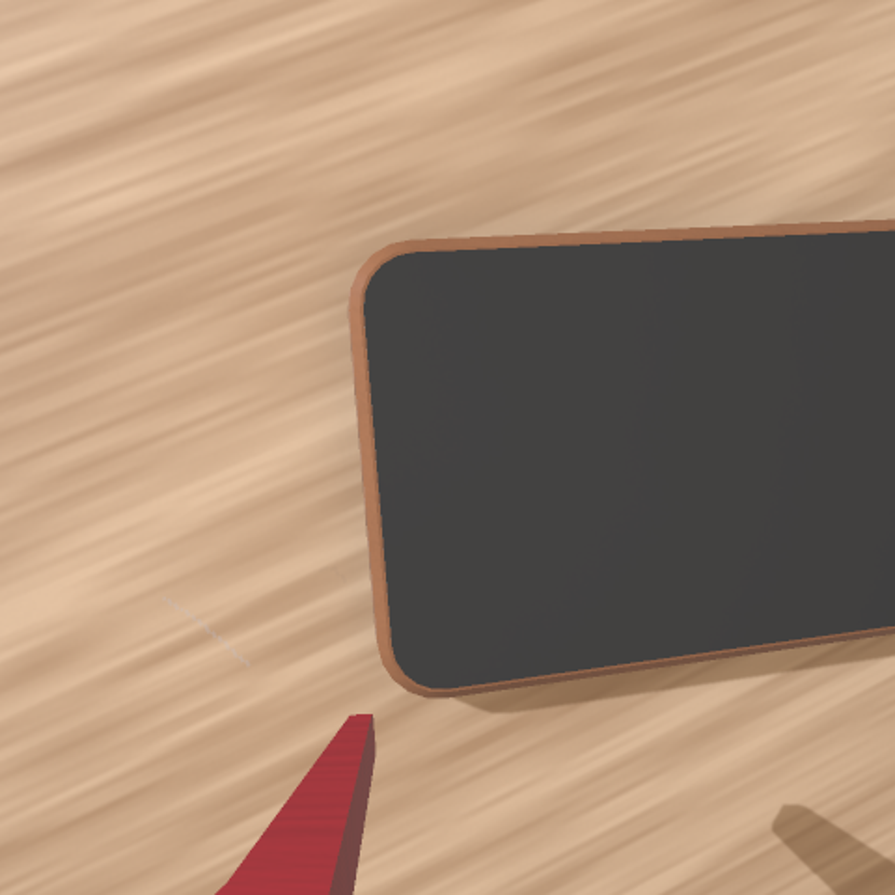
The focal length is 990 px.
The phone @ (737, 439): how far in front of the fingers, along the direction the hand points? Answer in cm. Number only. 5.2
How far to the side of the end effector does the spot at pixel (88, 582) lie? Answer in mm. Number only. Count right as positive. -93
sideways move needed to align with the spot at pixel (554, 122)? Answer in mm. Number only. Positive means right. -23
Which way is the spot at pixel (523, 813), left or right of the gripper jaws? left
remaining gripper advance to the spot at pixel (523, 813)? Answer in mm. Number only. 35
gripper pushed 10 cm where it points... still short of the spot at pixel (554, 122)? No
